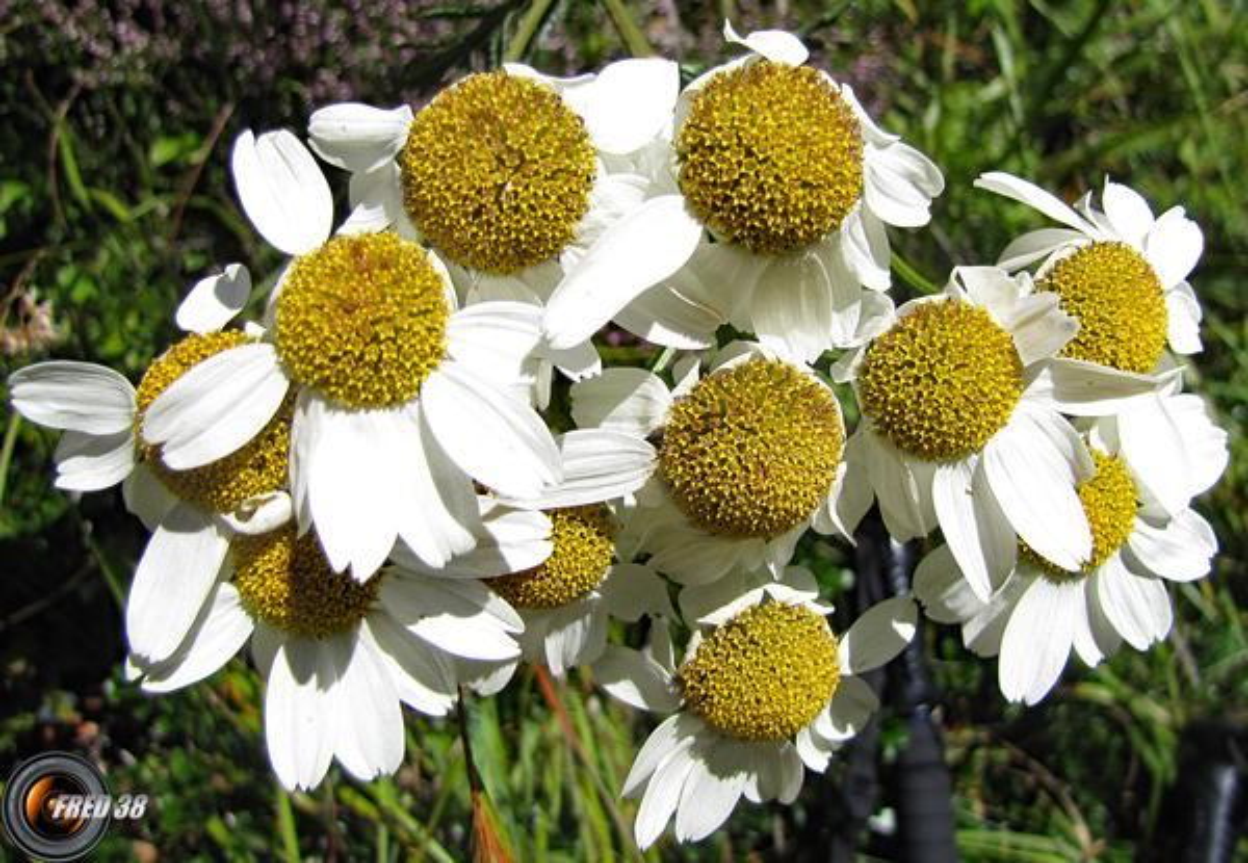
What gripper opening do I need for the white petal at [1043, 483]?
0.6cm
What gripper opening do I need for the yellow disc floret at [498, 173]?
1.1cm
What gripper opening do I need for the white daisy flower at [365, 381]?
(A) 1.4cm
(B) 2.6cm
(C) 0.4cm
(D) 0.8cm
(B)
